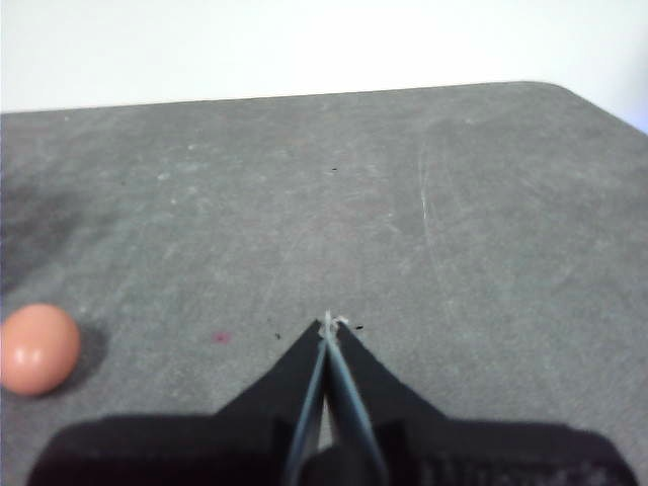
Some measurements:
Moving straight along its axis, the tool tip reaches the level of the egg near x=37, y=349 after 9.5 cm.
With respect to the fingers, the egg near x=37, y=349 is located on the left.
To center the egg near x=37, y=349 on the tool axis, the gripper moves 15.9 cm left and 7.2 cm down.
